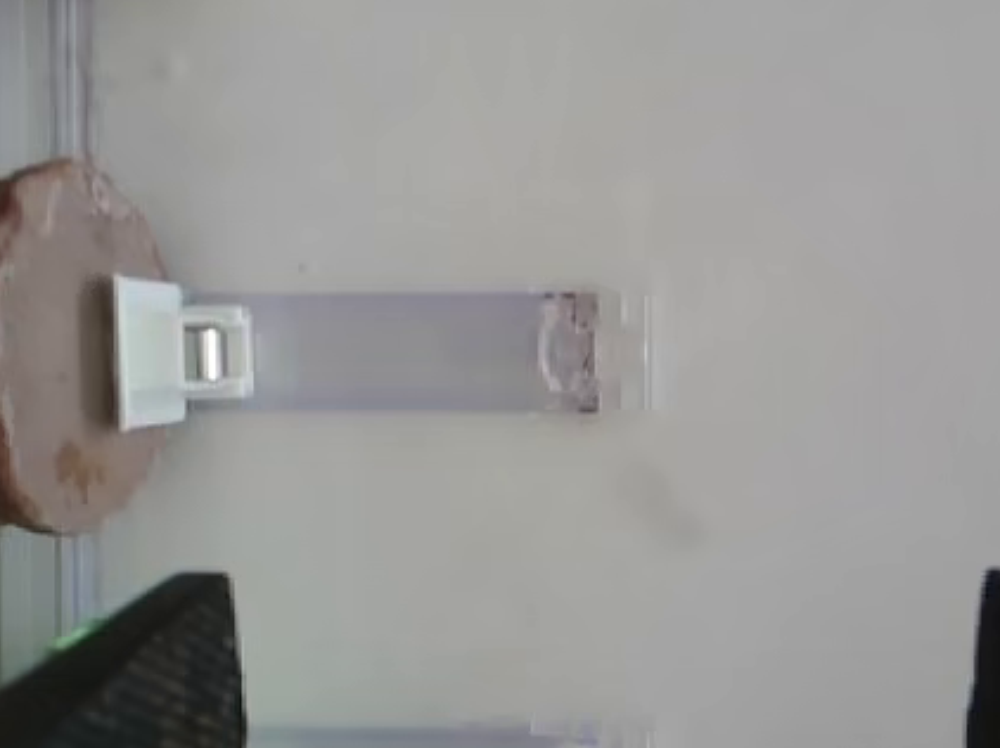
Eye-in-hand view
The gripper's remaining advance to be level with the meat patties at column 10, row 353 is 137 millimetres.
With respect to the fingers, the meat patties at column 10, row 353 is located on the left.
